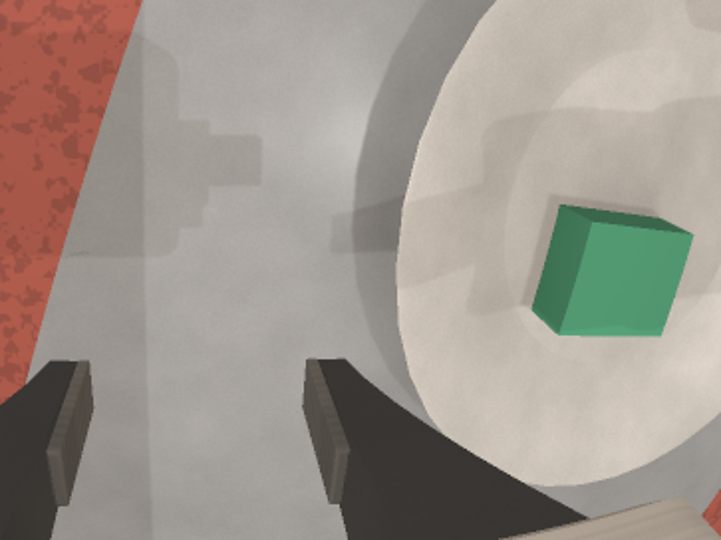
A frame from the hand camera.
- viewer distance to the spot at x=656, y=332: 21.7 centimetres
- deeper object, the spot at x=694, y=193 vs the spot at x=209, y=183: the spot at x=694, y=193
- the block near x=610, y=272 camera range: 20.0 centimetres
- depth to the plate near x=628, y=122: 20.4 centimetres
